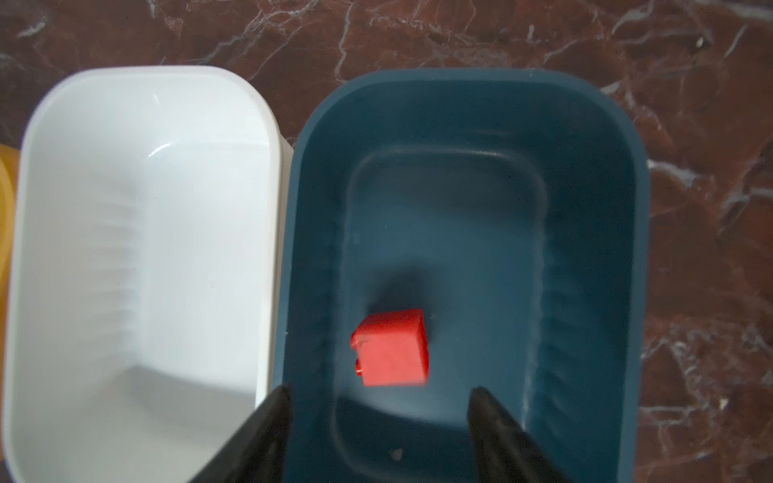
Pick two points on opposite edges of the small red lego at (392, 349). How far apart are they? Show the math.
Real size ≈ 4.1 cm
Opposite edges: (356, 354), (427, 346)
Size in pixels = √((427 - 356)² + (354 - 346)²) = 71 px
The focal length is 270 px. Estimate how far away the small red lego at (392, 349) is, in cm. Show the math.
Depth = focal length × real size / size in pixels = 270 × 4.1 / 71 = 15.6 cm
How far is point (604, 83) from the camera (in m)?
0.182
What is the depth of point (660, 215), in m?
0.176
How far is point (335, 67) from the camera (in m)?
0.205
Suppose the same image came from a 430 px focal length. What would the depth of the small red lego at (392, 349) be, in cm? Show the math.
Depth = focal length × real size / size in pixels = 430 × 4.1 / 71 = 24.8 cm
